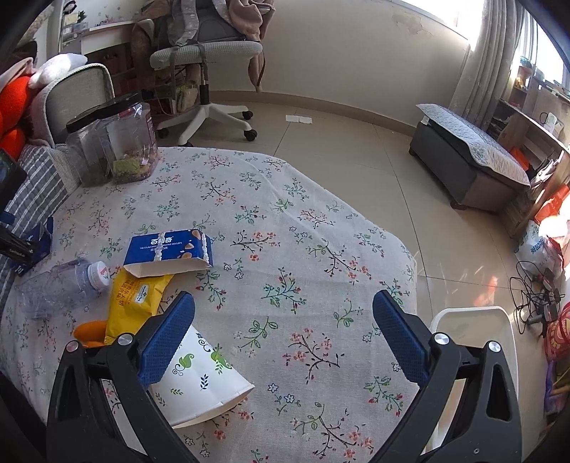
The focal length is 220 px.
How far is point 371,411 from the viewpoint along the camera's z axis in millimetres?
143

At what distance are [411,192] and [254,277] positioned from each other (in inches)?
35.52

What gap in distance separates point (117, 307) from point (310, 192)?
336 mm

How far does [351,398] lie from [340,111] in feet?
5.632

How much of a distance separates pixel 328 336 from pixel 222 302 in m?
0.114

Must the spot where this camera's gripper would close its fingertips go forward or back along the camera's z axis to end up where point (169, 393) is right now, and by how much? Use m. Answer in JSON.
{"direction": "back", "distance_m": 0.018}

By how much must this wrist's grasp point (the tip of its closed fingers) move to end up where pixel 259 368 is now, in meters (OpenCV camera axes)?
(-0.024, 0.087, 0.044)

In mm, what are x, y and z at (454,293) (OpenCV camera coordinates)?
(552, 198, 537)

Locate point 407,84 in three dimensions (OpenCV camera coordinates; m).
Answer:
(0.902, -1.095, 1.156)

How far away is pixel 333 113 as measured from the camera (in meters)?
1.469

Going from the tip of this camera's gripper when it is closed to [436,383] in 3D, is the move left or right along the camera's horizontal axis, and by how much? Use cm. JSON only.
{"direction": "right", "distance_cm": 4.4}

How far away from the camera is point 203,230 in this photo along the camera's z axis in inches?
10.90

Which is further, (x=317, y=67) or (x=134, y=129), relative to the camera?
(x=317, y=67)

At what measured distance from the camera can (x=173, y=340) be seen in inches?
3.20

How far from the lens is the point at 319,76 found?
1.294 m

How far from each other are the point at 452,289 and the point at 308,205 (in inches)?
23.26

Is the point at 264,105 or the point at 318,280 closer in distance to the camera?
the point at 318,280

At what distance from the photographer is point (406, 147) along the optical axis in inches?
48.62

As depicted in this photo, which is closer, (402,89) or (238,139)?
(238,139)

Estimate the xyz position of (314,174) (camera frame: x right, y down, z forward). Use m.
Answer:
(0.118, -0.237, 0.867)

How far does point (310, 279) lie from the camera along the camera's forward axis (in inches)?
9.52

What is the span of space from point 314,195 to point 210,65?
167.9 centimetres

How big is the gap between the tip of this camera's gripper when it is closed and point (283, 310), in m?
0.095

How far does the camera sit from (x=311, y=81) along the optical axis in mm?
1335

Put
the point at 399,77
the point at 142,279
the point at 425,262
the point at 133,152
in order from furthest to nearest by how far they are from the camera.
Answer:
1. the point at 399,77
2. the point at 425,262
3. the point at 133,152
4. the point at 142,279

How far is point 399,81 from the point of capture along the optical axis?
3.814 ft

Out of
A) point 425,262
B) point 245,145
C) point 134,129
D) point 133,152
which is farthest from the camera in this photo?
point 245,145
